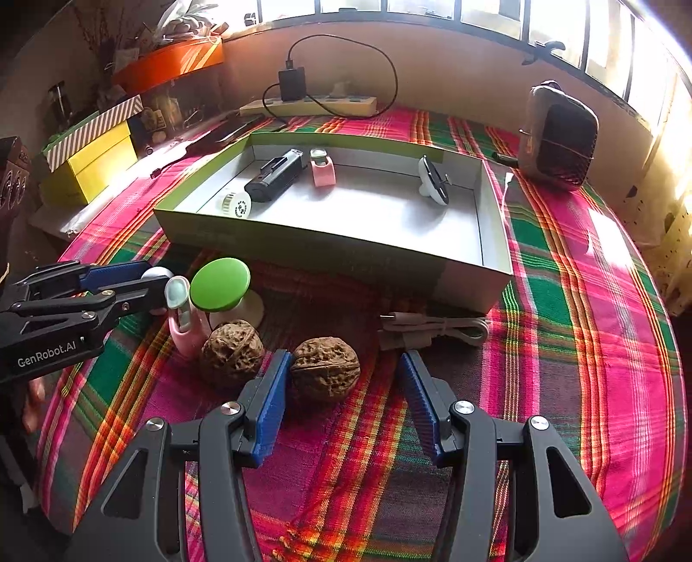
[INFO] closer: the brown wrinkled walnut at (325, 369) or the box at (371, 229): brown wrinkled walnut
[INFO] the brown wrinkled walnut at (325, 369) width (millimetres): 28
